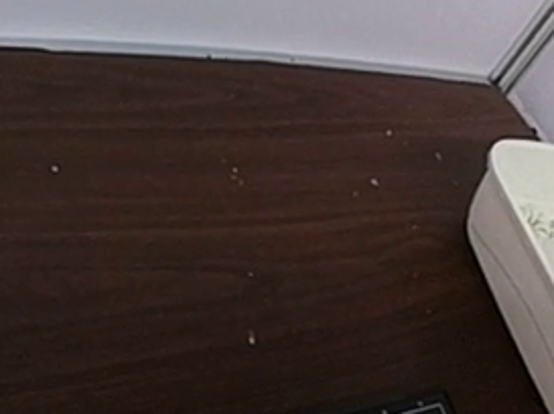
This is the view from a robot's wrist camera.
**20 centimetres: is the surface at (33, 177) farther than that from the camera?**
yes

**depth of the surface at (429, 15)
(in cm)**
76.2 centimetres

**From the camera, how far is the surface at (80, 346)? (in cm)**
37.7 centimetres

